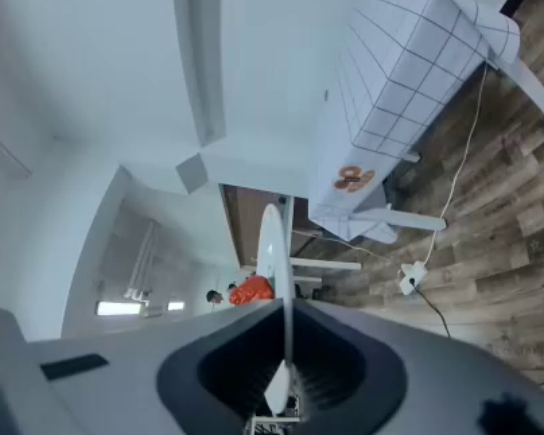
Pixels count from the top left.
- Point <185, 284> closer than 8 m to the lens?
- Yes
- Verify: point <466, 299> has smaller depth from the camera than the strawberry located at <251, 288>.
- No
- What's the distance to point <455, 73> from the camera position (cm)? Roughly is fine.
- Somewhere near 24 cm.
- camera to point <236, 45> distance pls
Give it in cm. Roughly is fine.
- It's about 80 cm away.
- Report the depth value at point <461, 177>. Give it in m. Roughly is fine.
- The camera is 0.74 m from point <461, 177>.
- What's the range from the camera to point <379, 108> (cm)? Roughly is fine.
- Its depth is about 35 cm.
